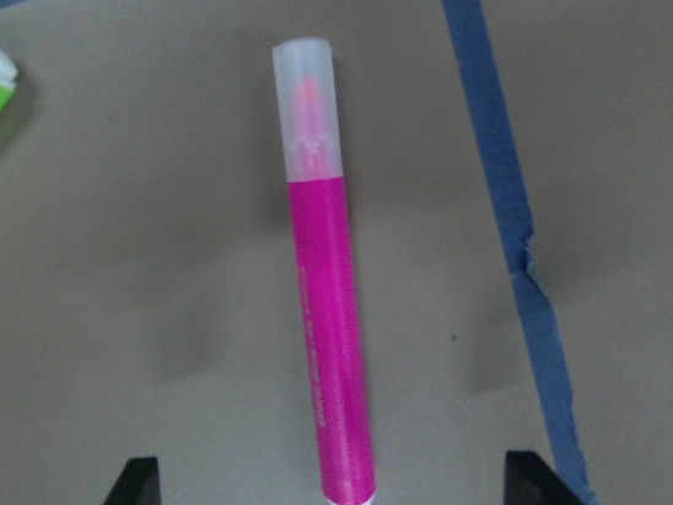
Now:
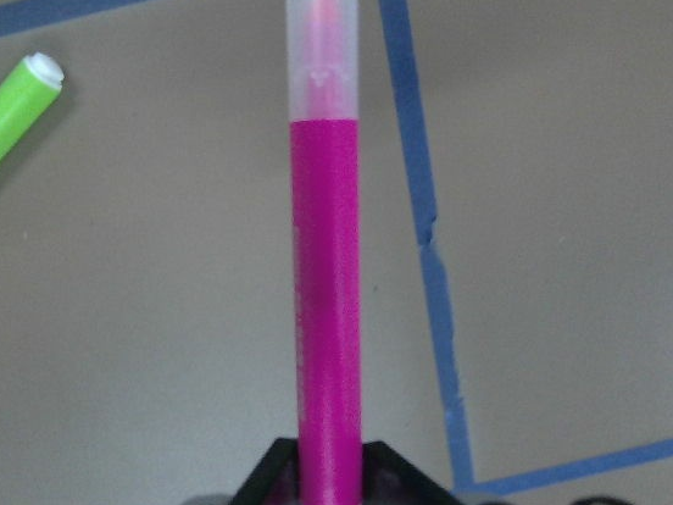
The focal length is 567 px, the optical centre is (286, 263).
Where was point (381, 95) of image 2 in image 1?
[441, 68]
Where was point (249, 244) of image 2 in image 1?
[273, 285]
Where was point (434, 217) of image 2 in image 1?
[529, 233]
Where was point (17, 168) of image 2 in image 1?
out of view
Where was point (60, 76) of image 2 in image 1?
[11, 71]
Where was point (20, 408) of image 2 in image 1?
out of view
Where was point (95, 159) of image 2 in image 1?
[63, 181]
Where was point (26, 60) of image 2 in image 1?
out of view
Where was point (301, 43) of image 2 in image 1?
moved
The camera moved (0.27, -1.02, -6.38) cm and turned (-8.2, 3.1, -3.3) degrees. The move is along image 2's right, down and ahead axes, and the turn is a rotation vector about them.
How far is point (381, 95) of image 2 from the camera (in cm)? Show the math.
Same point in image 1: (441, 68)
Lens distortion: small
Without the rotation = (441, 68) rotated by (8.2, -3.1, 3.3) degrees = (431, -15)
Parallax in y = -15 - 95 = -110 px
Pixels from centre = -15 - 263 = -278 px
Depth = (focal length · move down - pixels from centre · move ahead) / parallax = (567 · (-1.02) - (-278) · (-6.38)) / (-110) = (-578.34 - 1773.64) / (-110) = -2351.98 / (-110) = 21.4 cm
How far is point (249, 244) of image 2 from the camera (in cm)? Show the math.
Same point in image 1: (273, 285)
Lens distortion: small
Without the rotation = (273, 285) rotated by (8.2, -3.1, 3.3) degrees = (243, 202)
Parallax in y = 202 - 244 = -42 px
Pixels from centre = 202 - 263 = -61 px
Depth = (focal length · move down - pixels from centre · move ahead) / parallax = (567 · (-1.02) - (-61) · (-6.38)) / (-42) = (-578.34 - 389.18) / (-42) = -967.52 / (-42) = 23.0 cm
